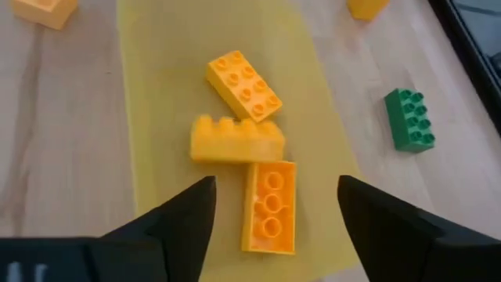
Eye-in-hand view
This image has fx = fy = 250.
Q1. I want a half-size crop that excludes the green block at (412, 135). Which half do I discard, right or left?
A1. right

Q2. If the green block at (412, 135) tows the yellow block at (270, 190) behind it, which way is the pair heading in the image, right or left?
A2. right

Q3. With pixel rows counted downward from the top edge, which has the larger row number, the green block at (412, 135) or the yellow block at (270, 190)?
A3. the yellow block

